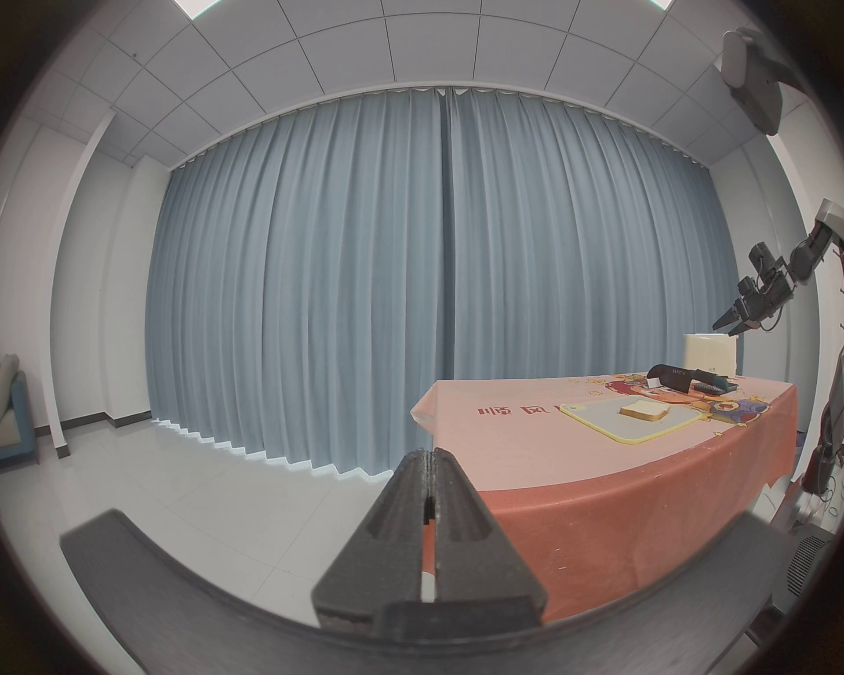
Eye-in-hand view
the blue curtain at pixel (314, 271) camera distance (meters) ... 1.29
